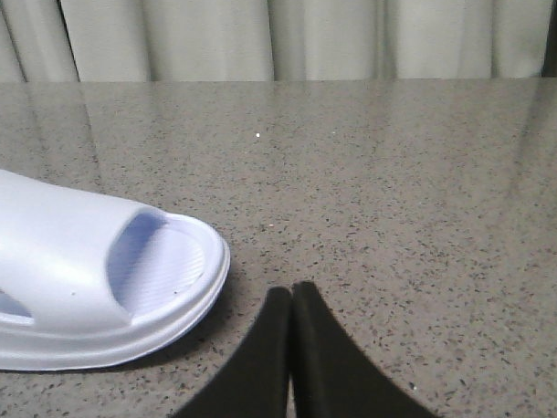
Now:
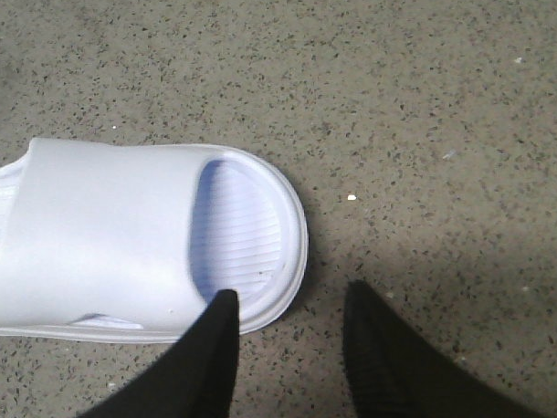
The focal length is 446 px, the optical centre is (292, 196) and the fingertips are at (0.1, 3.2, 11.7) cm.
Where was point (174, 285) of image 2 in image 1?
[85, 278]
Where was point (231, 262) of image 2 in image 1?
[150, 286]
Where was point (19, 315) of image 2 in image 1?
out of view
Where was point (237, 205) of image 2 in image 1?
[170, 252]
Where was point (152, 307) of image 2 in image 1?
[54, 288]
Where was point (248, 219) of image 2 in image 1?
[176, 261]
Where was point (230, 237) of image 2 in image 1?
[155, 271]
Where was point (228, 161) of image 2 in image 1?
[170, 221]
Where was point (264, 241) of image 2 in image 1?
[186, 274]
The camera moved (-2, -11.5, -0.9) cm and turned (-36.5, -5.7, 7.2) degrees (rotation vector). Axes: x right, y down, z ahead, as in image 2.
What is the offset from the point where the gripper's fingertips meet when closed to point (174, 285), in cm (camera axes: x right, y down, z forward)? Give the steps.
In image 1: (85, 278)
Lens distortion: small
Without the rotation = (85, 278) rotated by (36.5, 5.7, -7.2) degrees = (118, 6)
Disparity in y = 6 - 285 = -279 px
Pixels from centre = 6 - 196 = -190 px
Depth = (focal length * move down - pixels from centre * move ahead) / disparity = (446 * (-11.5) - (-190) * (-0.9)) / (-279) = (-5129 - 171) / (-279) = -5300 / (-279) = 19.0 cm
Right of the camera = (x - centre x) * depth / focal length = (174 - 292) * 19.0 / 446 = -5.0 cm
Down from the camera = (y - centre y) * depth / focal length = (285 - 196) * 19.0 / 446 = 3.8 cm
From the fingertips = (right, down, depth) - fingertips = (-5.0, 3.8, 19.0) - (0.1, 3.2, 11.7) = (-5.1, 0.6, 7.3) cm
Between the fingers? no
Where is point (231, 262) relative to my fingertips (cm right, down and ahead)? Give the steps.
In image 1: (150, 286)
Lens distortion: small
Without the rotation = (150, 286) rotated by (36.5, 5.7, -7.2) degrees = (185, 5)
Disparity in y = 5 - 262 = -257 px
Pixels from centre = 5 - 196 = -191 px
Depth = (focal length * move down - pixels from centre * move ahead) / disparity = (446 * (-11.5) - (-191) * (-0.9)) / (-257) = (-5129 - 171.9) / (-257) = -5300.9 / (-257) = 20.6 cm
Right of the camera = (x - centre x) * depth / focal length = (231 - 292) * 20.6 / 446 = -2.8 cm
Down from the camera = (y - centre y) * depth / focal length = (262 - 196) * 20.6 / 446 = 3.0 cm
From the fingertips = (right, down, depth) - fingertips = (-2.8, 3.0, 20.6) - (0.1, 3.2, 11.7) = (-2.9, -0.2, 8.9) cm
Between the fingers? no
